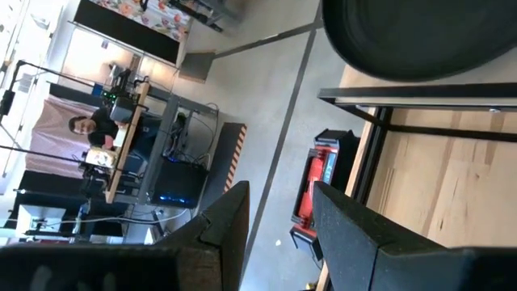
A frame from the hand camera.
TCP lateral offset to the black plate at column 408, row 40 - 14.0 centimeters to the right
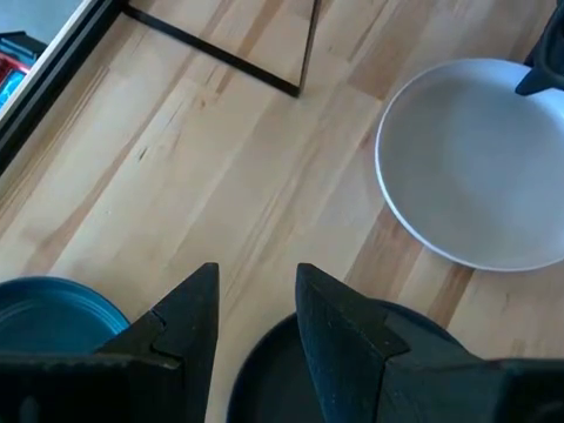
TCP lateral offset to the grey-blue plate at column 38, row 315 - 16.8 centimeters to the left
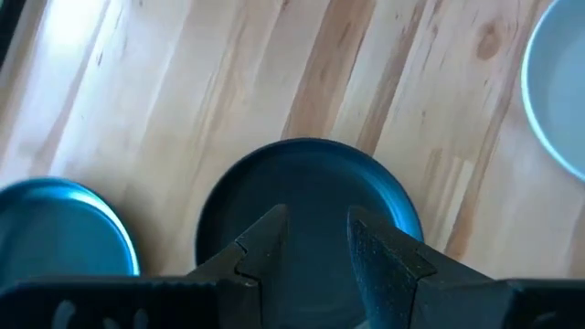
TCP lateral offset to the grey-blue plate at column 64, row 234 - 24.4 centimeters to the left
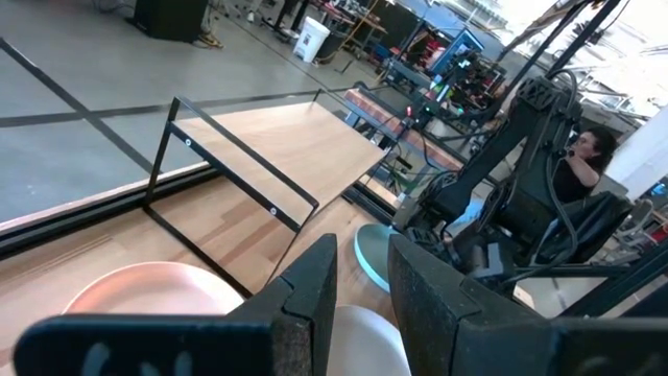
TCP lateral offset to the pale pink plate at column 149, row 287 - 22.3 centimeters to the left
